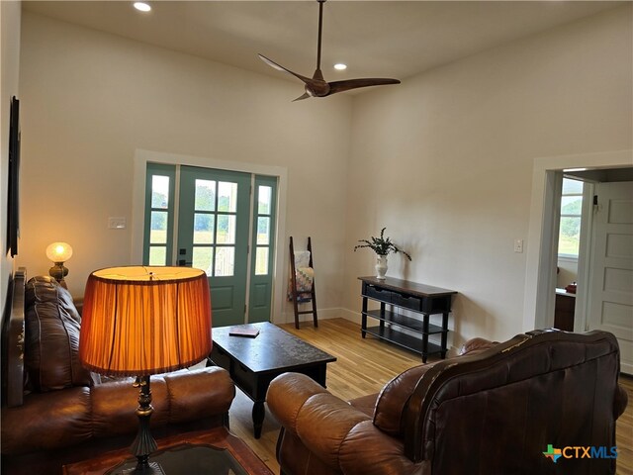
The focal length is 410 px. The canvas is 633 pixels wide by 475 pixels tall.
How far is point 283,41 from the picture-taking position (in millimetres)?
4277

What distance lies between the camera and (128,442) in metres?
1.83

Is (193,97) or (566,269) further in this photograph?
(566,269)

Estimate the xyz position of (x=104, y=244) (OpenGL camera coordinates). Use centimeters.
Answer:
(-228, -8, -443)

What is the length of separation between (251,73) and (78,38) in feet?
6.24

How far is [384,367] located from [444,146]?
8.34ft

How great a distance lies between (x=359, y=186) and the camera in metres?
5.95

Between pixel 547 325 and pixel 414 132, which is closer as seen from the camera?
pixel 547 325

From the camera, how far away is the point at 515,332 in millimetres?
3996

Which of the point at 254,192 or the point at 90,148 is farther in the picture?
the point at 254,192

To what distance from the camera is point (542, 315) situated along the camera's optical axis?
388 cm

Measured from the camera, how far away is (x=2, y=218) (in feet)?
6.01

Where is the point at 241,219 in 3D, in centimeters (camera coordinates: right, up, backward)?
(-96, 23, -529)

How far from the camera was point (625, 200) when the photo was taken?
13.6 ft

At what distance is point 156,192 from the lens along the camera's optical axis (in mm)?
4703

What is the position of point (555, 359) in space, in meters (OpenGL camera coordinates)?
(0.95, -0.49, -1.65)

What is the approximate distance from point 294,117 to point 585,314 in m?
4.20

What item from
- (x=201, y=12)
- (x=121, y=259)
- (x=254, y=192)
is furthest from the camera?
(x=254, y=192)

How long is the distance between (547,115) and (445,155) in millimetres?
1151

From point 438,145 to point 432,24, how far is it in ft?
4.59

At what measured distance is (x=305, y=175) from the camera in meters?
5.74

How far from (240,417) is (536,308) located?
110 inches

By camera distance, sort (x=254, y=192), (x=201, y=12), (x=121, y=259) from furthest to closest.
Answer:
1. (x=254, y=192)
2. (x=121, y=259)
3. (x=201, y=12)
